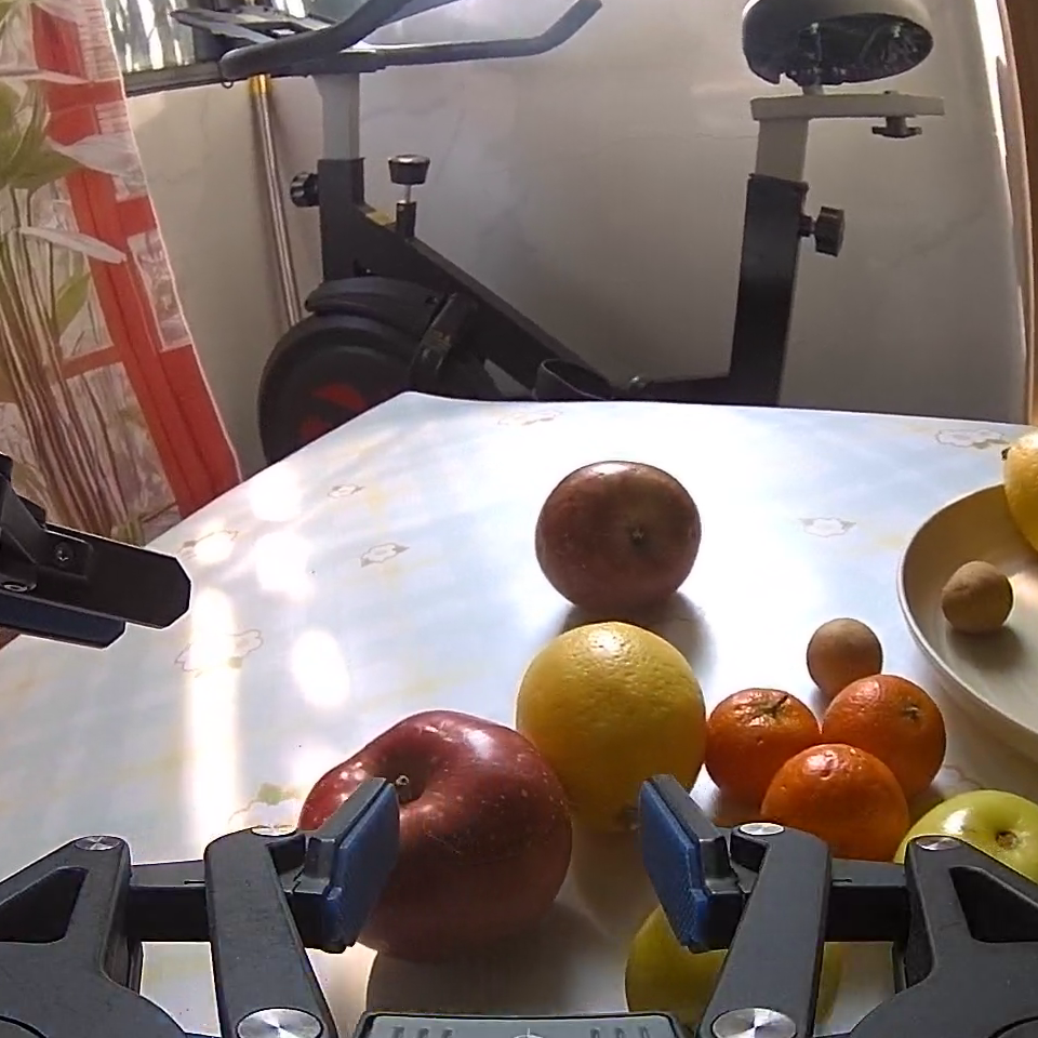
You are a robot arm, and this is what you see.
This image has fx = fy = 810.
Listing them right to left as the camera sees them, which should I name first, the red apple at x=465, y=838 or the small brown fruit at x=979, y=595?
Answer:
the small brown fruit
From the camera's view, does putting your hand on the left side of the small brown fruit at x=979, y=595 and pushing move the small brown fruit at x=979, y=595 toward the red apple at x=465, y=838?
Answer:
no
First claim: the brownish apple at x=619, y=533 is not nearer the camera than the red apple at x=465, y=838. Second claim: the red apple at x=465, y=838 is not nearer the camera than the brownish apple at x=619, y=533. Which is mistaken, the first claim or the second claim?
Answer:
the second claim
If a short strip of tape had to go all the way around its width, which is it more likely to reach around, the brownish apple at x=619, y=533 or the small brown fruit at x=979, y=595?
Answer:
the small brown fruit
If your backpack had only a little room left, which would be harder to squeeze in: the brownish apple at x=619, y=533 or the small brown fruit at x=979, y=595?
Answer:
the brownish apple
At a constant speed, which of the red apple at x=465, y=838 or the brownish apple at x=619, y=533 would the camera reach sooner if heading straight for it?
Answer:
the red apple
